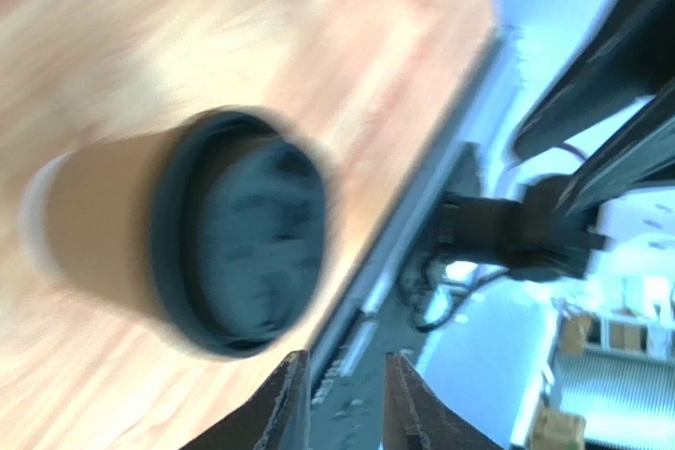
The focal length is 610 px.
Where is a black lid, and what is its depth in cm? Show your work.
Position in the image: (239, 200)
Edge pixels: (222, 353), (253, 116)
Size in pixels = √((253 − 222)² + (353 − 116)²) = 239 px
True size ≈ 8.1 cm
Depth = focal length × true size / size in pixels = 610 × 8.1 / 239 = 20.7 cm
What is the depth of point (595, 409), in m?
4.179
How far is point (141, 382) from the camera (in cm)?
30.0
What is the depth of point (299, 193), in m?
0.218
